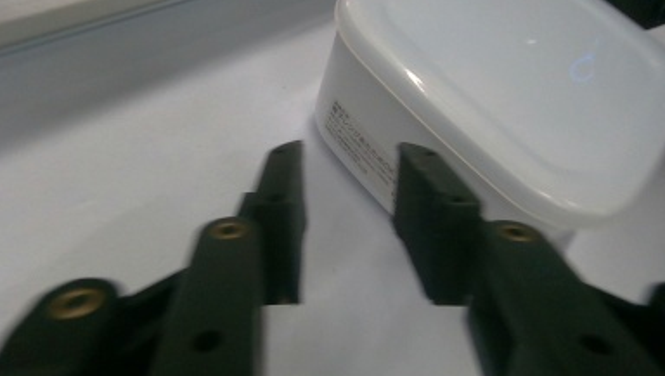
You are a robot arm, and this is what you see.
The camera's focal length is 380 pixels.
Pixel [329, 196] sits 15.5 cm from the camera.
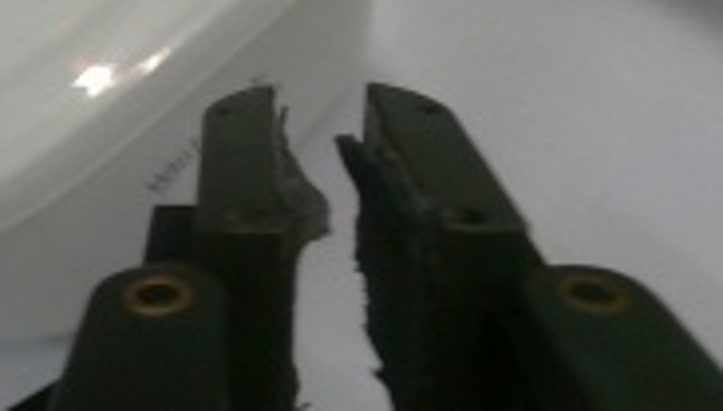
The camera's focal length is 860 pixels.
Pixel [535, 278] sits 7.6 cm from the camera.
